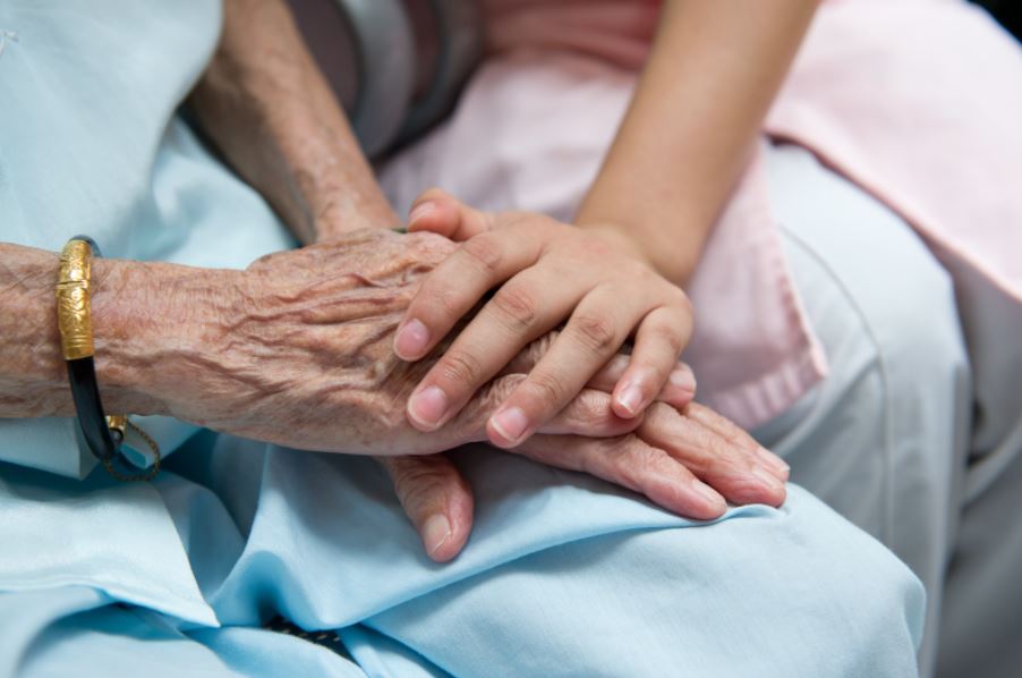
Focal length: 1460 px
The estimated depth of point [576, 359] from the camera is 415 mm.
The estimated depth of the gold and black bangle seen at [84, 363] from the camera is 391 mm.
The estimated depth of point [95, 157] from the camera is 445 mm.
